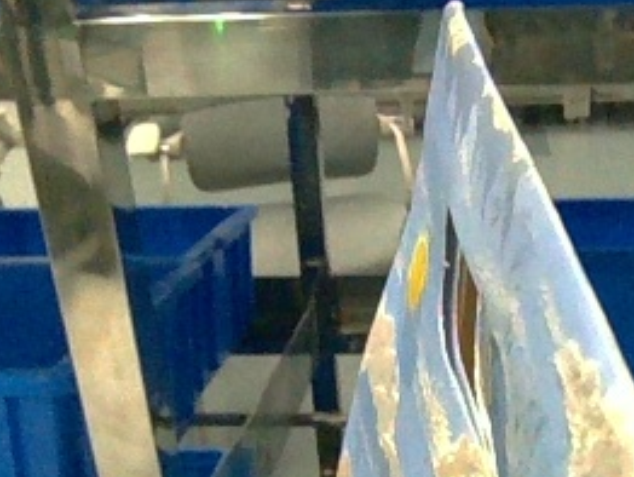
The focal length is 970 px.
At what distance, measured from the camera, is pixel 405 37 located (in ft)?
1.452

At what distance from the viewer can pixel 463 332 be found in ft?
0.385

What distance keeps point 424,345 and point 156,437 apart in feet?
1.458

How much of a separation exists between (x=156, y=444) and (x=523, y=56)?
0.970ft

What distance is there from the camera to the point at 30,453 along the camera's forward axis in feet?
2.160

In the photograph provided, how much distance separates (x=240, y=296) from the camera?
1.205 metres

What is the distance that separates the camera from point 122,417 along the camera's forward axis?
546 millimetres

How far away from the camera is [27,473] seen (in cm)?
66.3

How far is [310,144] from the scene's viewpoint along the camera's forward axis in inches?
46.92

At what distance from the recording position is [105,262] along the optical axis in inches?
20.17

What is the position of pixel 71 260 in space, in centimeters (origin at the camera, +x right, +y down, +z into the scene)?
(-12.5, 1.2, 51.4)

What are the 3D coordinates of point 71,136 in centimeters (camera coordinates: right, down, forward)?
(-11.8, -4.9, 48.8)

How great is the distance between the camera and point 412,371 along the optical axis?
5.57 inches

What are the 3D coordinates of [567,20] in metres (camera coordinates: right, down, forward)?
(0.113, -0.097, 0.432)
